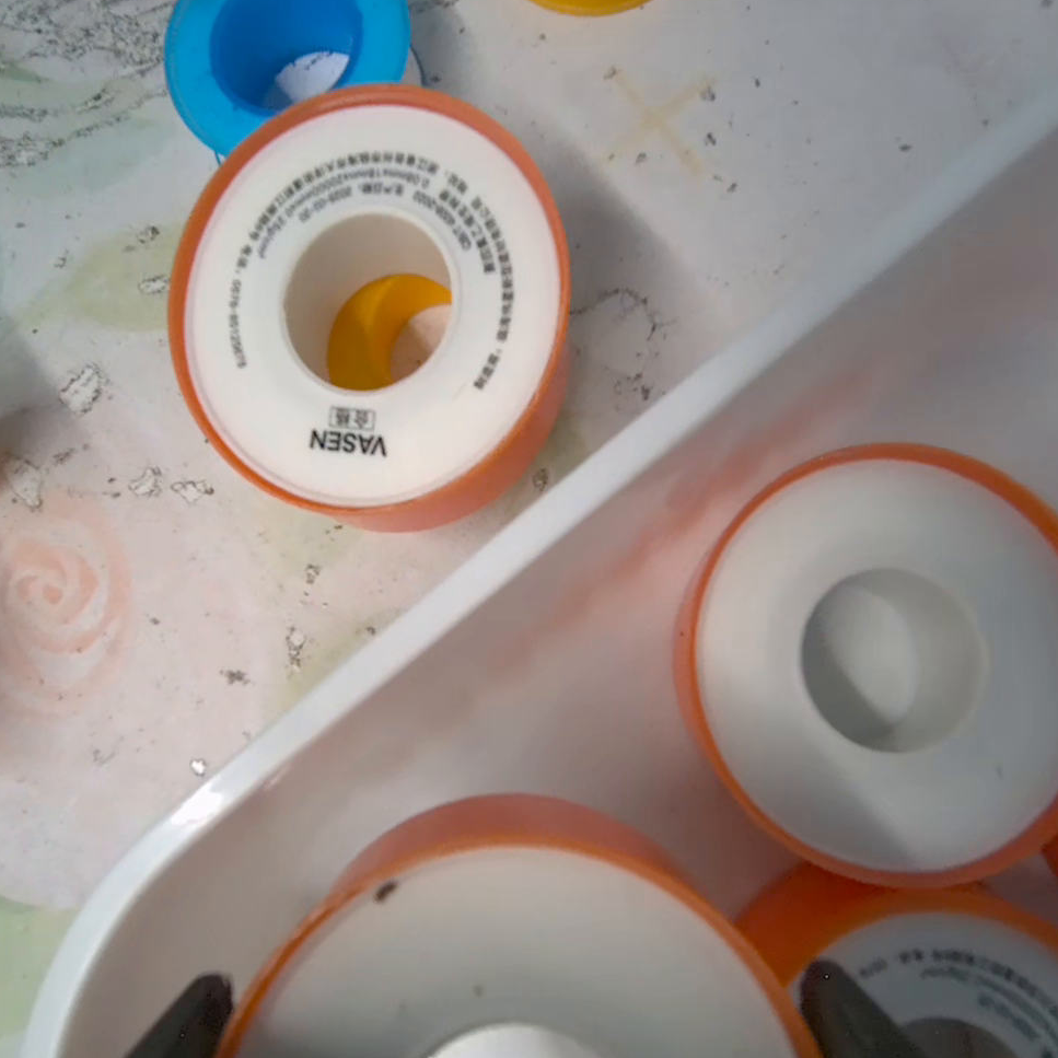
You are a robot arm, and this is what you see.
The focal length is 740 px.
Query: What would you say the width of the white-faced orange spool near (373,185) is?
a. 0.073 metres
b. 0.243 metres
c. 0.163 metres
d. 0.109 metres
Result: a
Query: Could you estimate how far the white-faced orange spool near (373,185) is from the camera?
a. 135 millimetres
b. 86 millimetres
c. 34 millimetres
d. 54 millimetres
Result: a
